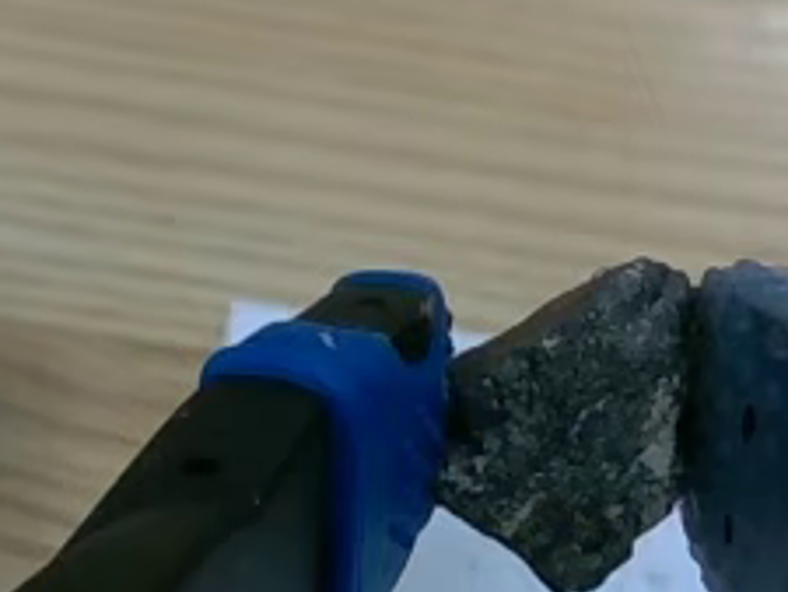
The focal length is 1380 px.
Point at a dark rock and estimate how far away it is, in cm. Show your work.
Position in the image: (565, 404)
Endpoints: (451, 417), (678, 432)
Apparent size = sqrt((678 - 451)^2 + (432 - 417)^2) = 227 px
Physical size ≈ 2.2 cm
Distance = focal length * physical size / apparent size = 1380 * 2.2 / 227 = 13.4 cm
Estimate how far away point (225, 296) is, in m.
0.186
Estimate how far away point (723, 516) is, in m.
0.130
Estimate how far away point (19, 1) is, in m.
0.189
